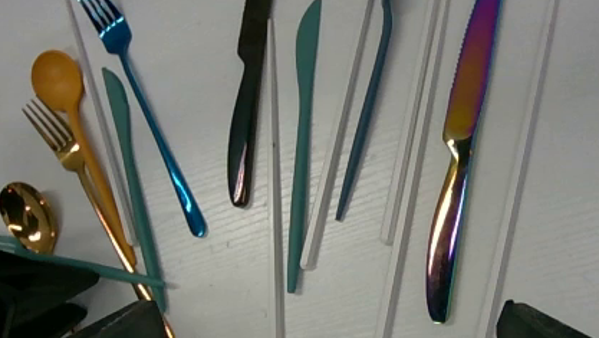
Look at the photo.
Which side of the iridescent purple knife at (476, 61), left or right from the camera's view, can a gripper come in from sideways with no risk of bumping the teal knife at (309, 28)?
Right
Would pushing the teal knife at (309, 28) to the right, as seen from the camera, move it toward the iridescent purple knife at (476, 61)?
Yes
